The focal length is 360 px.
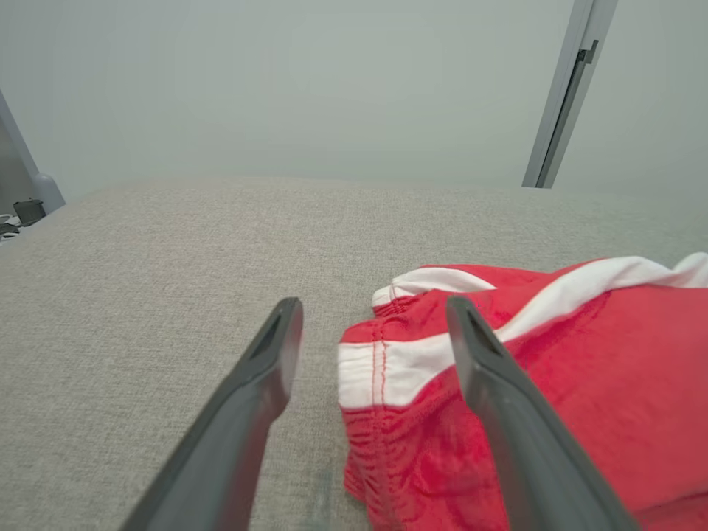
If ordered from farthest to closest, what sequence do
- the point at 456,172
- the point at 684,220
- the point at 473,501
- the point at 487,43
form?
the point at 456,172 → the point at 487,43 → the point at 684,220 → the point at 473,501

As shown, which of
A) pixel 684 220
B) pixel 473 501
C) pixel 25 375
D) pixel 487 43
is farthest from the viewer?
pixel 487 43

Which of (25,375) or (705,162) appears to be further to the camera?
(705,162)

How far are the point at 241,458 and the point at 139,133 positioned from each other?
78.9 cm

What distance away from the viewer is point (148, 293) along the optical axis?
0.823 feet

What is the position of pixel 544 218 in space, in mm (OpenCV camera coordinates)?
(181, -45, 330)

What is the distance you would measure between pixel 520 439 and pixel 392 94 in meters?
0.66

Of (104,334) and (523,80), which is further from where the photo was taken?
(523,80)

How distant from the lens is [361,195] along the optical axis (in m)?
0.38

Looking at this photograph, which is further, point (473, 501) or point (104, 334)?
point (104, 334)

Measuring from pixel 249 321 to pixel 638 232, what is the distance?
13.32 inches

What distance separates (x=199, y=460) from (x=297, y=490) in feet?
0.34

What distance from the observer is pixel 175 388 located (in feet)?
0.62

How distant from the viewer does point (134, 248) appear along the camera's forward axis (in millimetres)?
301

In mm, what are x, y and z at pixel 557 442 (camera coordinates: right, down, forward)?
(35, 30, 57)

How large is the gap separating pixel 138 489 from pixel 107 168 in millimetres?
771

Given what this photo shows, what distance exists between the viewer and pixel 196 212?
1.152 feet

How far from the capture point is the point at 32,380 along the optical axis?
0.648 ft

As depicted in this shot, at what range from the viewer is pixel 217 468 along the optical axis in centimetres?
6.2

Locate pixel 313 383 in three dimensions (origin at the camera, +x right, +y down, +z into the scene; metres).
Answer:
(-0.021, 0.061, 0.188)

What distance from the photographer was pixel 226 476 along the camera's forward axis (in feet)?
0.20

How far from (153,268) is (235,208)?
105mm

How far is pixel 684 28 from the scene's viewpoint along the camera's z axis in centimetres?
53.3
